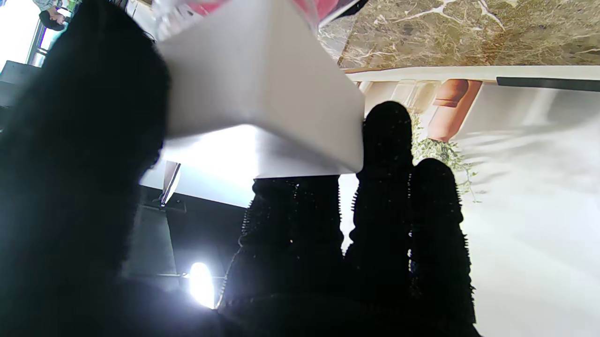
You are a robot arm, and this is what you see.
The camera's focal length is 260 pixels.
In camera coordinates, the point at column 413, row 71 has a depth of 68.2 cm.
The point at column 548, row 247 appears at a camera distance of 41.4 cm.
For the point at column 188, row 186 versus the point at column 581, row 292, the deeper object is the point at column 188, row 186.
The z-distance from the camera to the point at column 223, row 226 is 370.4 cm.
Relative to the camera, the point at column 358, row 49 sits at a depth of 67.7 cm.
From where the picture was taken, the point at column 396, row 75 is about 74.9 cm away.
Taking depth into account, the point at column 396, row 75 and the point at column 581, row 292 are 61.5 cm apart.
